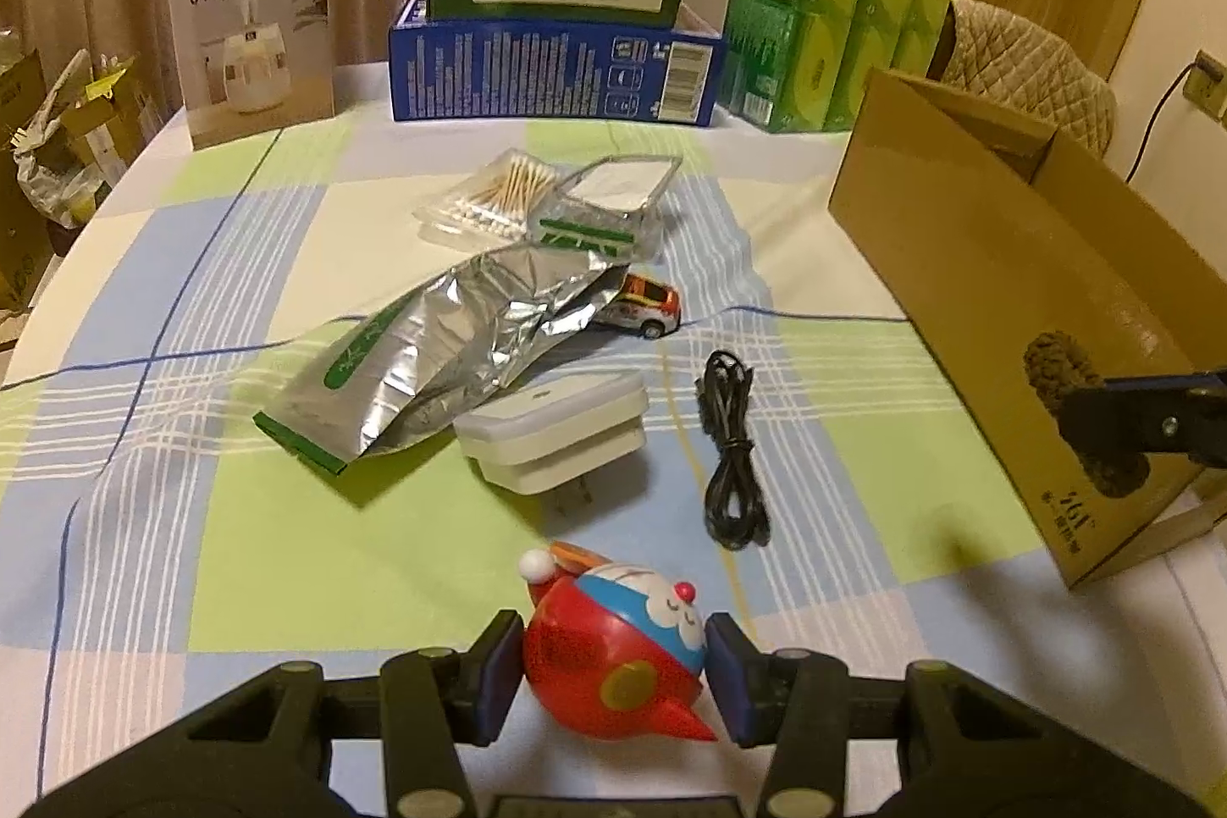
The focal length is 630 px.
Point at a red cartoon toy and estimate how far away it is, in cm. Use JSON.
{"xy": [614, 661], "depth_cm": 13.0}
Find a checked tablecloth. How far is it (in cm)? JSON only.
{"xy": [169, 462], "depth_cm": 24.0}
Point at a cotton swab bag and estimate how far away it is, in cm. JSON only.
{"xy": [495, 196], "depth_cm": 36.9}
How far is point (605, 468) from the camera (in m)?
0.275
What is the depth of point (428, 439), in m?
0.271
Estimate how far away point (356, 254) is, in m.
0.343
